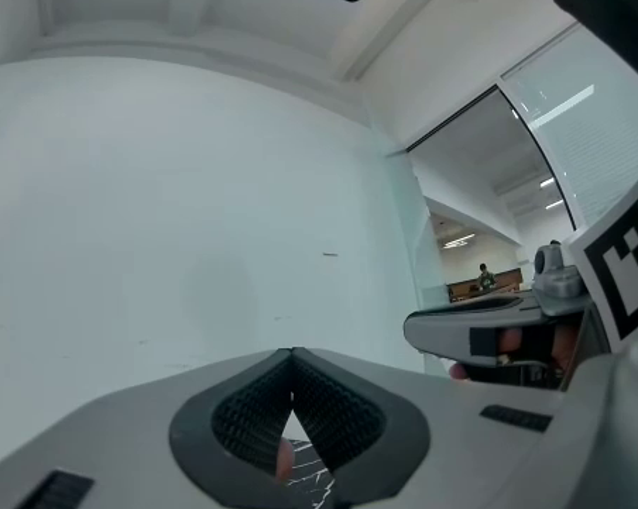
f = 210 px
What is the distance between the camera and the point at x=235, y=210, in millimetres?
I'd say 790 mm.

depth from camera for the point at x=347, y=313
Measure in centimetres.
The camera is 98.0 cm from the point at x=347, y=313.

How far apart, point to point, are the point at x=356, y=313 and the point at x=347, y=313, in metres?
roughly 0.052 m

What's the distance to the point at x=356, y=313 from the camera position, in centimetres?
The depth is 100.6 cm.

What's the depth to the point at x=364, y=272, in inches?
Estimated at 43.3 in.

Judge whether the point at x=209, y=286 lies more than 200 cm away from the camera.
no

